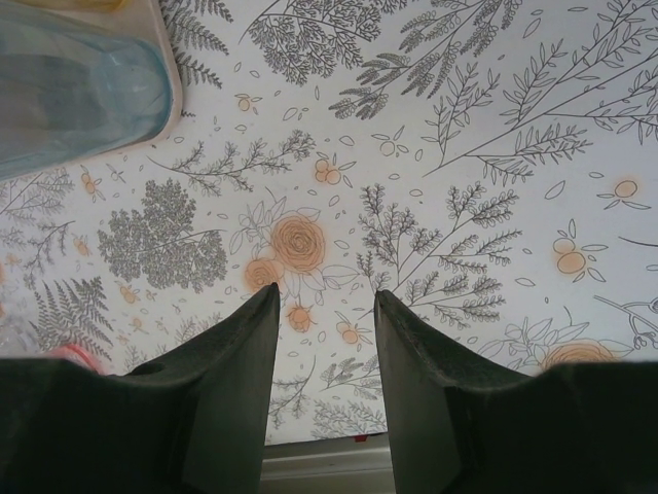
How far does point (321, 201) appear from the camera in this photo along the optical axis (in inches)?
9.83

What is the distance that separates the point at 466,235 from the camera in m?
0.223

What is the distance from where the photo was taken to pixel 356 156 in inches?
9.15

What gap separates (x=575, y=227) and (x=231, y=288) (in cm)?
22.3

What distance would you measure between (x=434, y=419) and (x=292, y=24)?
0.727 ft

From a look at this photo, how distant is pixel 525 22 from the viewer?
0.182m

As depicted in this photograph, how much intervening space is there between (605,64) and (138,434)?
21.8 centimetres

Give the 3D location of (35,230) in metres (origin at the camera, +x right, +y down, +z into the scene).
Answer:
(-0.271, -0.014, 0.367)

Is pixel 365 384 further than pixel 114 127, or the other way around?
pixel 365 384

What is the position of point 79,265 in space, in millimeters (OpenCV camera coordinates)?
(-225, 18, 359)

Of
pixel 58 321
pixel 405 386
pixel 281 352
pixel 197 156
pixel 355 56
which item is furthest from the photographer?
pixel 58 321

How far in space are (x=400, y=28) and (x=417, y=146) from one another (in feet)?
0.195

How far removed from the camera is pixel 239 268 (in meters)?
0.291

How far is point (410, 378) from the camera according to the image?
0.266ft

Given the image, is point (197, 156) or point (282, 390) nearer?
point (197, 156)

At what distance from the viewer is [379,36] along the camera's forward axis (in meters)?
0.207

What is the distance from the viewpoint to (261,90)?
24.1 cm

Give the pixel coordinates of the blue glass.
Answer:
(72, 82)
